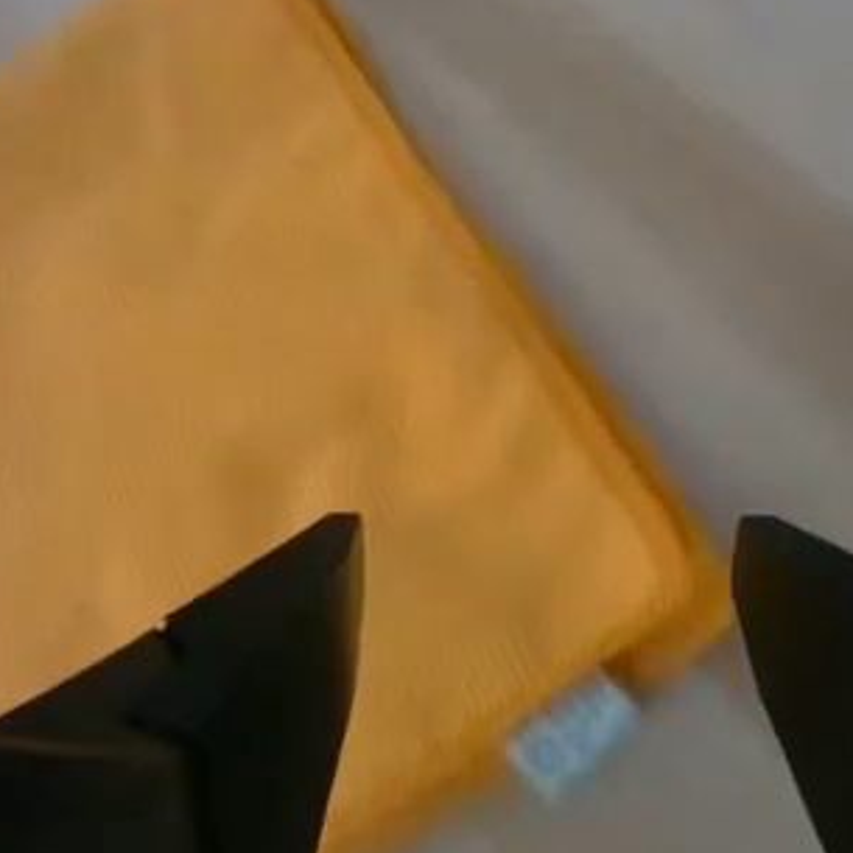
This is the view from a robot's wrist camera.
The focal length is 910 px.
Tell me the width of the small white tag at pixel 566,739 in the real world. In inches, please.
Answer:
0.5
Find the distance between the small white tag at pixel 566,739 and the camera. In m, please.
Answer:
0.150
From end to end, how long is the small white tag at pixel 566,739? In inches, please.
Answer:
0.9
